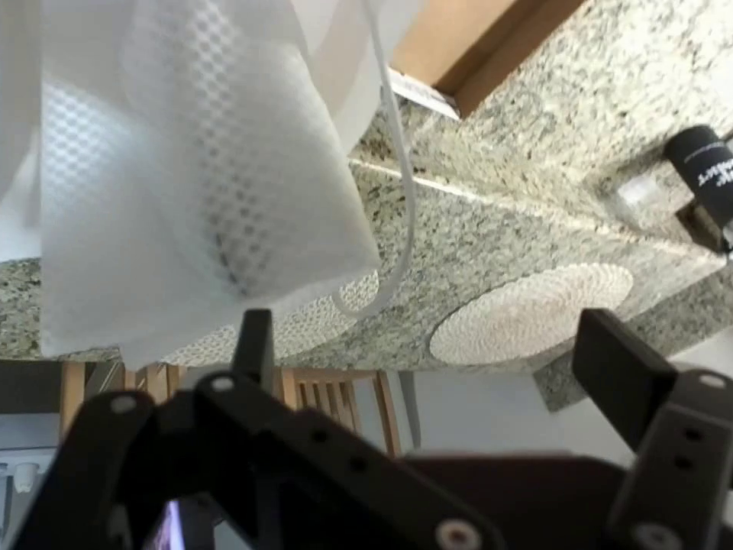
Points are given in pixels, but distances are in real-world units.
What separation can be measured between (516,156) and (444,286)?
8.69 inches

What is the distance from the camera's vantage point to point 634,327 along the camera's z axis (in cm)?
125.4

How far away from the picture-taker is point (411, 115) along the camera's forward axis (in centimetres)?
67.9

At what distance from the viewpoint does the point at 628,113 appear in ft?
2.70

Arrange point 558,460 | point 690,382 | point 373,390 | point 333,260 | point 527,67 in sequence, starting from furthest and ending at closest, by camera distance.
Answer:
point 373,390 > point 527,67 > point 333,260 > point 690,382 > point 558,460

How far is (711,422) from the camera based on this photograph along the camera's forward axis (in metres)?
0.10

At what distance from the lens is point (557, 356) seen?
1.37 m

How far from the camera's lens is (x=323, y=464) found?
8.4 centimetres

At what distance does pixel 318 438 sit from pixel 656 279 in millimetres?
1131

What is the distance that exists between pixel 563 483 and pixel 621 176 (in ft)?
3.17

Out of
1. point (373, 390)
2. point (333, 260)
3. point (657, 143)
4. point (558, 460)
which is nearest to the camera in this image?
point (558, 460)

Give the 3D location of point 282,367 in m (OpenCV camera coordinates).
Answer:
(-0.168, 0.184, 1.098)

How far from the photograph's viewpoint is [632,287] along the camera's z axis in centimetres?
109.1

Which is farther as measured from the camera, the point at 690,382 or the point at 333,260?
the point at 333,260

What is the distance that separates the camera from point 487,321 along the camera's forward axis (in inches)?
41.64

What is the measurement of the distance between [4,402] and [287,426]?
10.697ft

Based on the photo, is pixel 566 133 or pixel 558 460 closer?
pixel 558 460

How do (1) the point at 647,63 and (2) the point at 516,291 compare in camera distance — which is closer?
(1) the point at 647,63

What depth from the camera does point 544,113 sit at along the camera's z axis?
77.3 centimetres

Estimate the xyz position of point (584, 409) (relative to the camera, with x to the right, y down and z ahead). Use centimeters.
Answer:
(50.0, 31.2, 133.7)

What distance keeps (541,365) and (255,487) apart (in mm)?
1398

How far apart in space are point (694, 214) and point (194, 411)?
3.966 feet

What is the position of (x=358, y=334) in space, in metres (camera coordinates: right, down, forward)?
(-0.015, 0.102, 0.954)
